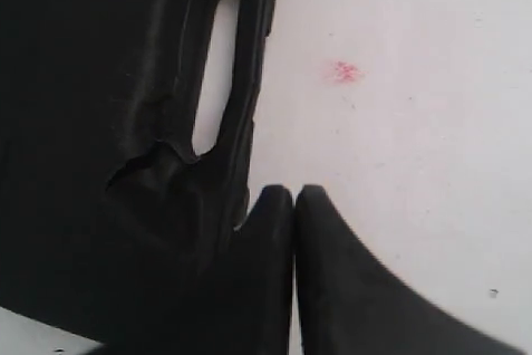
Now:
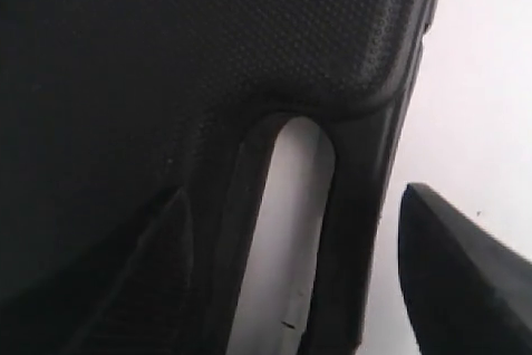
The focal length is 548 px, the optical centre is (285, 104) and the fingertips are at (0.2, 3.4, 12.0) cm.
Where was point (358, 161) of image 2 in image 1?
out of view
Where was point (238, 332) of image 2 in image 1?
[197, 126]
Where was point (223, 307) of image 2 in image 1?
[187, 93]
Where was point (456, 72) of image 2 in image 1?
out of view
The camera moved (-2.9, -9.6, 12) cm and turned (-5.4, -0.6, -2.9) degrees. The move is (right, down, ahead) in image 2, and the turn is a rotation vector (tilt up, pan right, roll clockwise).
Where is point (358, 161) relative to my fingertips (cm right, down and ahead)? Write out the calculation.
In image 1: out of view, so can't triangulate
Depth ≈ 14.0 cm
Right of the camera = (x − centre x) × depth ÷ focal length = (358 − 285) × 14.0 ÷ 548 = 1.9 cm
Down from the camera = (y − centre y) × depth ÷ focal length = (161 − 104) × 14.0 ÷ 548 = 1.5 cm
From the fingertips = (right, down, depth) − fingertips = (1.9, 1.5, 14.0) − (0.2, 3.4, 12.0) = (1.7, -1.9, 2.0) cm
Is that point where the fingertips would close? no
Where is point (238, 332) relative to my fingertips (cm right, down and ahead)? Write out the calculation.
In image 1: (197, 126)
Lens distortion: small
Corrected for the turn = (197, 126) rotated by (5.4, 0.6, 2.9) degrees = (203, 70)
Disparity in y = 70 − 332 = -262 px
Pixels from centre = 70 − 104 = -34 px
Depth = (focal length × move down − pixels from centre × move ahead) ÷ disparity = (548 × (-9.6) − (-34) × 12) ÷ (-262) = (-5260.8 − (-408)) ÷ (-262) = -4852.8 ÷ (-262) = 18.5 cm
Right of the camera = (x − centre x) × depth ÷ focal length = (238 − 285) × 18.5 ÷ 548 = -1.6 cm
Down from the camera = (y − centre y) × depth ÷ focal length = (332 − 104) × 18.5 ÷ 548 = 7.7 cm
From the fingertips = (right, down, depth) − fingertips = (-1.6, 7.7, 18.5) − (0.2, 3.4, 12.0) = (-1.8, 4.3, 6.5) cm
Is that point where the fingertips would close? no
